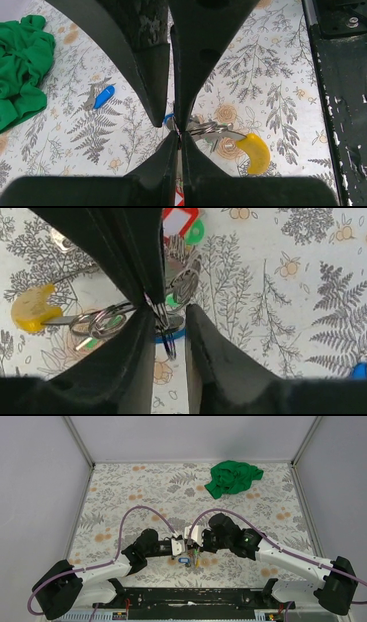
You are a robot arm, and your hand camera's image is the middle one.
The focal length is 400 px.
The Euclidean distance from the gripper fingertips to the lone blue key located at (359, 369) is ten inches.
